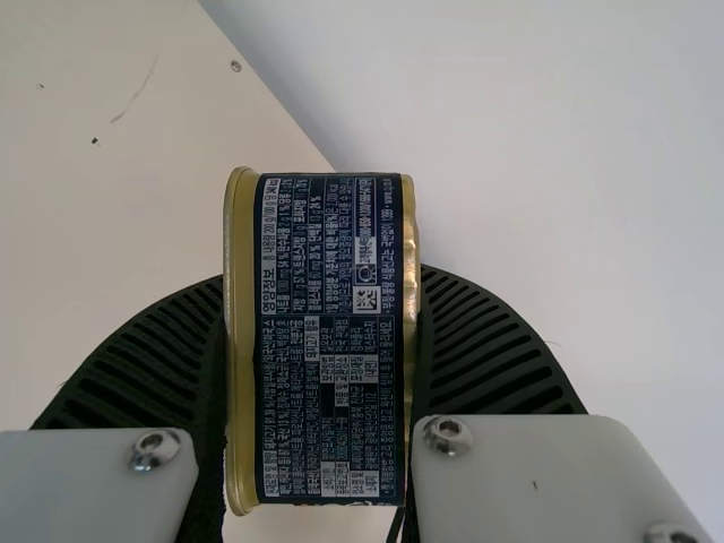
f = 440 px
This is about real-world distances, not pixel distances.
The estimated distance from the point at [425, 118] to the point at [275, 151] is 8.1 in.
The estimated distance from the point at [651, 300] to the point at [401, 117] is 18.5 in.
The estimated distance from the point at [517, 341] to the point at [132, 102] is 19.3 in.
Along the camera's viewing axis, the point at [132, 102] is 18.1 in out.
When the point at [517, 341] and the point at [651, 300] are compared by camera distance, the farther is the point at [651, 300].
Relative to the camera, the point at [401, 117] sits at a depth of 23.7 in.
